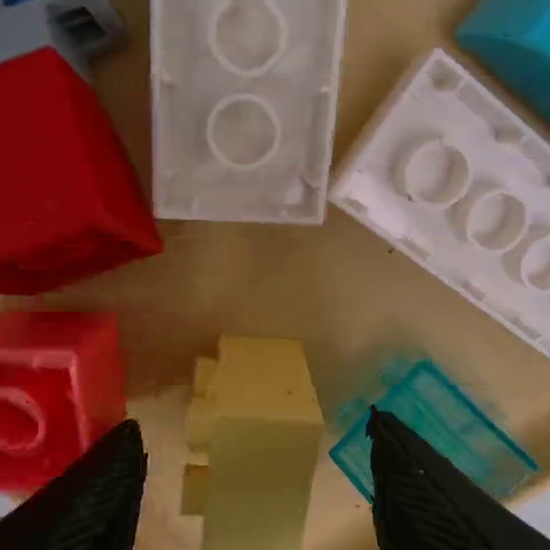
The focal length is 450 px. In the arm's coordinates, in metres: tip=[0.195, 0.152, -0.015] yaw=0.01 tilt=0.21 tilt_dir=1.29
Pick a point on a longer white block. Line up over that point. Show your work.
Longer white block: at (510, 218)
Spot straight below the gripper: (258, 441)
Offset right in the image ≈ 0.049 m
Offset up in the image ≈ 0.047 m
Image right, in the arm's axes = (cos(yaw), sin(yaw)) = (cos(0.01), sin(0.01)) = (1.000, 0.010)
Image up, in the arm's axes = (-sin(yaw), cos(yaw)) = (-0.010, 1.000)
Move = offset right × image right + offset up × image up = 0.049 × (1.000, 0.010) + 0.047 × (-0.010, 1.000) = (0.049, 0.047) m
New position = tip + move = (0.195, 0.152) + (0.049, 0.047) = (0.244, 0.199) m
Distance to move = √(0.049² + 0.047²) = 0.068 m
Lined up already (within 0.02 m)? 0.068 ≥ 0.02, so no
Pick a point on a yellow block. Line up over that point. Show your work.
Yellow block: at (260, 458)
Spot straight below the gripper: (258, 441)
Offset right in the image ≈ -0.001 m
Offset up in the image ≈ 0.009 m (measured in the arm's xy plane; from this camera angle, the point appears below the landing spot)
Image right, in the arm's axes = (cos(yaw), sin(yaw)) = (cos(0.01), sin(0.01)) = (1.000, 0.010)
Image up, in the arm's axes = (-sin(yaw), cos(yaw)) = (-0.010, 1.000)
Move = offset right × image right + offset up × image up = -0.001 × (1.000, 0.010) + 0.009 × (-0.010, 1.000) = (-0.001, 0.009) m
New position = tip + move = (0.195, 0.152) + (-0.001, 0.009) = (0.194, 0.161) m
Distance to move = √((-0.001)² + 0.009²) = 0.009 m
Lined up already (within 0.02 m)? 0.009 < 0.02, so yes
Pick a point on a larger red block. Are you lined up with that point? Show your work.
Larger red block: at (0, 173)
Spot straight below the gripper: (258, 441)
Offset right in the image ≈ -0.038 m
Offset up in the image ≈ 0.056 m
Image right, in the arm's axes = (cos(yaw), sin(yaw)) = (cos(0.01), sin(0.01)) = (1.000, 0.010)
Image up, in the arm's axes = (-sin(yaw), cos(yaw)) = (-0.010, 1.000)
Move = offset right × image right + offset up × image up = -0.038 × (1.000, 0.010) + 0.056 × (-0.010, 1.000) = (-0.039, 0.056) m
New position = tip + move = (0.195, 0.152) + (-0.039, 0.056) = (0.156, 0.208) m
Distance to move = √((-0.039)² + 0.056²) = 0.068 m
Lined up (within 0.02 m)? 0.068 ≥ 0.02, so no
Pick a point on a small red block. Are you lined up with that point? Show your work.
Small red block: at (17, 395)
Spot straight below the gripper: (258, 441)
Offset right in the image ≈ -0.044 m
Offset up in the image ≈ 0.017 m
Image right, in the arm's axes = (cos(yaw), sin(yaw)) = (cos(0.01), sin(0.01)) = (1.000, 0.010)
Image up, in the arm's axes = (-sin(yaw), cos(yaw)) = (-0.010, 1.000)
Move = offset right × image right + offset up × image up = -0.044 × (1.000, 0.010) + 0.017 × (-0.010, 1.000) = (-0.044, 0.017) m
New position = tip + move = (0.195, 0.152) + (-0.044, 0.017) = (0.151, 0.169) m
Distance to move = √((-0.044)² + 0.017²) = 0.047 m
Lined up (within 0.02 m)? 0.047 ≥ 0.02, so no
